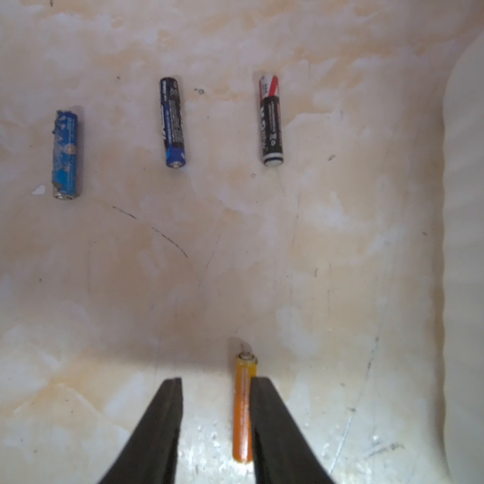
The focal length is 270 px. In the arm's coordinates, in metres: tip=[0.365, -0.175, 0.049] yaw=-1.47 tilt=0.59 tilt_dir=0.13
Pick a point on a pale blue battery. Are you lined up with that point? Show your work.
Pale blue battery: at (65, 154)
Spot straight below the gripper: (215, 356)
Error right in the image ≈ -0.077 m
Error up in the image ≈ 0.096 m
Image right, in the arm's axes = (cos(yaw), sin(yaw)) = (cos(-1.47), sin(-1.47)) = (0.101, -0.995)
Image up, in the arm's axes = (-sin(yaw), cos(yaw)) = (0.995, 0.101)
Move = error right × image right + error up × image up = -0.077 × (0.101, -0.995) + 0.096 × (0.995, 0.101) = (0.088, 0.086) m
Goal = tip + move = (0.365, -0.175) + (0.088, 0.086) = (0.453, -0.089) m
Distance to move = √(0.088² + 0.086²) = 0.123 m
Lined up (within 0.02 m)? 0.123 ≥ 0.02, so no
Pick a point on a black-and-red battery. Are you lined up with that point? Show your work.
Black-and-red battery: at (271, 119)
Spot straight below the gripper: (215, 356)
Error right in the image ≈ 0.028 m
Error up in the image ≈ 0.111 m
Image right, in the arm's axes = (cos(yaw), sin(yaw)) = (cos(-1.47), sin(-1.47)) = (0.101, -0.995)
Image up, in the arm's axes = (-sin(yaw), cos(yaw)) = (0.995, 0.101)
Move = error right × image right + error up × image up = 0.028 × (0.101, -0.995) + 0.111 × (0.995, 0.101) = (0.113, -0.017) m
Goal = tip + move = (0.365, -0.175) + (0.113, -0.017) = (0.478, -0.192) m
Distance to move = √(0.113² + (-0.017)²) = 0.114 m
Lined up (within 0.02 m)? 0.114 ≥ 0.02, so no
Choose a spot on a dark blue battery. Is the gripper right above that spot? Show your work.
Dark blue battery: at (172, 122)
Spot straight below the gripper: (215, 356)
Error right in the image ≈ -0.022 m
Error up in the image ≈ 0.112 m
Image right, in the arm's axes = (cos(yaw), sin(yaw)) = (cos(-1.47), sin(-1.47)) = (0.101, -0.995)
Image up, in the arm's axes = (-sin(yaw), cos(yaw)) = (0.995, 0.101)
Move = error right × image right + error up × image up = -0.022 × (0.101, -0.995) + 0.112 × (0.995, 0.101) = (0.109, 0.033) m
Goal = tip + move = (0.365, -0.175) + (0.109, 0.033) = (0.474, -0.142) m
Distance to move = √(0.109² + 0.033²) = 0.114 m
Lined up (within 0.02 m)? 0.114 ≥ 0.02, so no
